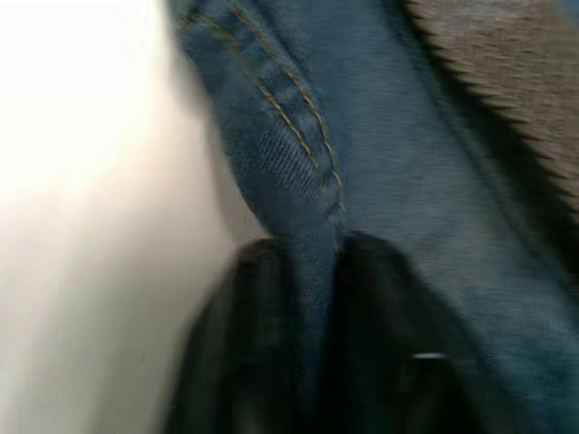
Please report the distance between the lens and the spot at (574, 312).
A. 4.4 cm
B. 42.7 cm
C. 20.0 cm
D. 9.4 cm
D
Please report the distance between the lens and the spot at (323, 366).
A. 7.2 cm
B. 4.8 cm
A
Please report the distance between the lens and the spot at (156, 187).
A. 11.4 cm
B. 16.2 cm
A
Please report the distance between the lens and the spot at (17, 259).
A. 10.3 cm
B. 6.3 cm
A
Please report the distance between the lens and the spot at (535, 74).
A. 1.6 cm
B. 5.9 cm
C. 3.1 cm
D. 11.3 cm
D
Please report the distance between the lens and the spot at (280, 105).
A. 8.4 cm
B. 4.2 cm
A
